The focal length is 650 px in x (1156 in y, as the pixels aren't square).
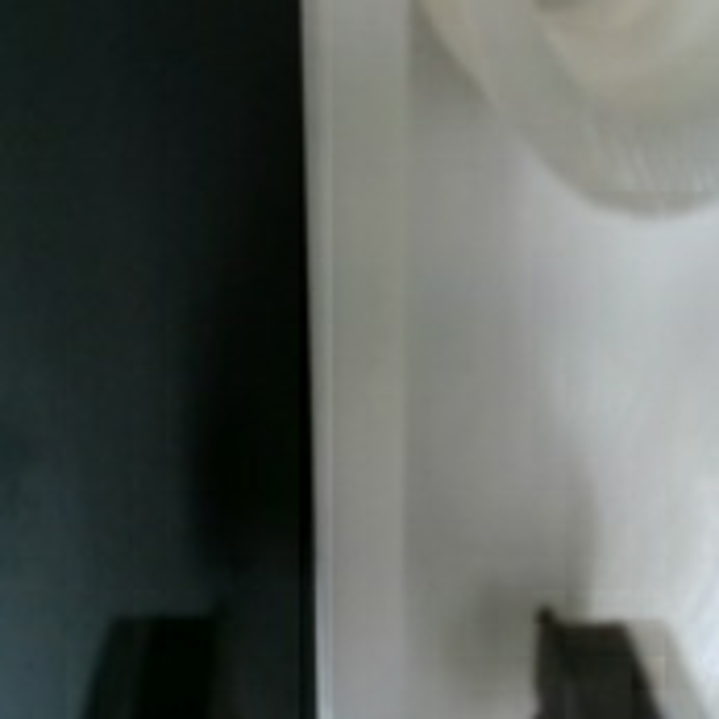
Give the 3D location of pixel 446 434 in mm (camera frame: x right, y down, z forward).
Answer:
(12, 6, 88)

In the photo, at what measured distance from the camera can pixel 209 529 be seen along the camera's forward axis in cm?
8.8

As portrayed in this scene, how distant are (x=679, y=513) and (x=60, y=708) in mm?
87

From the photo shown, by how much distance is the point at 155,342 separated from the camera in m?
0.08

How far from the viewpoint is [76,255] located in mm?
78

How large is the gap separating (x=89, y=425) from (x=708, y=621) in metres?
0.09

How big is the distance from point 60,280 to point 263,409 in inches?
1.04

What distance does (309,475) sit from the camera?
8.7cm

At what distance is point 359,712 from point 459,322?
0.116ft

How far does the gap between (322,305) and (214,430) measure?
0.68 inches

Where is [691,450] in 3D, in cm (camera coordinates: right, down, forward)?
(4.5, 0.7, 9.2)

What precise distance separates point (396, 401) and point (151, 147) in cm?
3.5

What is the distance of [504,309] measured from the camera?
8.5 centimetres

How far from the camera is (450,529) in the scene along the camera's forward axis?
9.1 cm

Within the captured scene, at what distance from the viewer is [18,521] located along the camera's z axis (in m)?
0.09

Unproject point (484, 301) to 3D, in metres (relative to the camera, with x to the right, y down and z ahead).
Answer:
(0.016, -0.004, 0.084)

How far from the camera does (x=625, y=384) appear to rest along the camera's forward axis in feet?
0.29

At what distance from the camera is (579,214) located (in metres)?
0.08
